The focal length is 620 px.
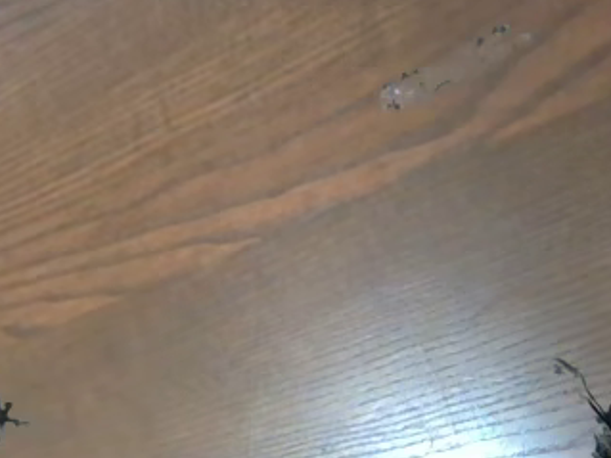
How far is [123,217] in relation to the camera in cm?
39.8

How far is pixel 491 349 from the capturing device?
335mm

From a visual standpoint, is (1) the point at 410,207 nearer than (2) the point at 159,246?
Yes

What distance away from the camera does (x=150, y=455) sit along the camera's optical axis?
0.402 m

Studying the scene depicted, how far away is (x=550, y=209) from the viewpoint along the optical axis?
1.059ft

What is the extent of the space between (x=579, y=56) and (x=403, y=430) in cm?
21.8

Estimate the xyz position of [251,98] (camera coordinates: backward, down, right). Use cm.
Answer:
(-36.8, -7.7, -3.2)

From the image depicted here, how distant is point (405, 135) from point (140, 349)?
0.703 feet

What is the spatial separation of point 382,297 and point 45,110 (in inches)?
10.12

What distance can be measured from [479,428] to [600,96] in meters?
0.182

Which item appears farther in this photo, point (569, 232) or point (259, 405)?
point (259, 405)

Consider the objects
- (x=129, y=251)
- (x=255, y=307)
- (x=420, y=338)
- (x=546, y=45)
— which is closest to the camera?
(x=546, y=45)

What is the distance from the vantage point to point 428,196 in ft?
1.116

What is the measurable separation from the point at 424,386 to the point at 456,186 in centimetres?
11.1

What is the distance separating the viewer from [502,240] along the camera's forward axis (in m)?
0.330

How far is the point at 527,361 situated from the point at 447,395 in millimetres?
46

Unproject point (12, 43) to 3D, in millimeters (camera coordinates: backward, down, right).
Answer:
(-418, -128, -203)

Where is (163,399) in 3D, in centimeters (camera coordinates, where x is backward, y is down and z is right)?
(-39.7, 11.0, -9.2)

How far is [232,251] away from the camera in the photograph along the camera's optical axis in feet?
1.235

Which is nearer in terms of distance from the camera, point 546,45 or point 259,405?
point 546,45

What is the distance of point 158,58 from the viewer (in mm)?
385

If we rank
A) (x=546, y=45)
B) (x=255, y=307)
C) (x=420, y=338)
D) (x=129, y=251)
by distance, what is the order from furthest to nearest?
(x=129, y=251) > (x=255, y=307) > (x=420, y=338) > (x=546, y=45)

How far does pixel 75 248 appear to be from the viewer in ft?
1.348
